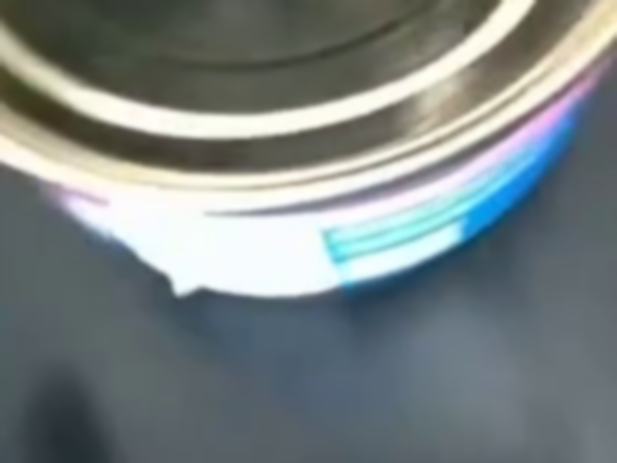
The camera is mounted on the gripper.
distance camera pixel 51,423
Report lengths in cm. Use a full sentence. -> From the lens, pixel 51,423 is about 11.4 centimetres away.
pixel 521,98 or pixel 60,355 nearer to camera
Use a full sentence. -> Weighing pixel 521,98 against pixel 60,355 for camera distance, the nearer is pixel 521,98.
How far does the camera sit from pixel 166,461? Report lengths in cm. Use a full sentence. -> From the lens, pixel 166,461 is about 11.1 centimetres away.
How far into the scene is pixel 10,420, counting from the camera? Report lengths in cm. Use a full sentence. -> Along the camera's viewing axis, pixel 10,420 is 11.4 centimetres out.
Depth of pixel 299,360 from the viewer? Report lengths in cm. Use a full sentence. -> Measured from the camera, pixel 299,360 is 11.3 centimetres away.
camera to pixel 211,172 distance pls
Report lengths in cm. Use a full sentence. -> Measured from the camera, pixel 211,172 is 8.1 centimetres away.
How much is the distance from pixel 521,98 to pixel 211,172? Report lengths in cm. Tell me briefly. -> Straight-line distance, pixel 521,98 to pixel 211,172: 2.7 centimetres.
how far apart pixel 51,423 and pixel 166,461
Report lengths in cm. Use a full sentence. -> Measured in 3D, the distance from pixel 51,423 to pixel 166,461 is 1.5 centimetres.
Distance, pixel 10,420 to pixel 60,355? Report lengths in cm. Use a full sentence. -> The vector from pixel 10,420 to pixel 60,355 has a length of 1.0 centimetres.
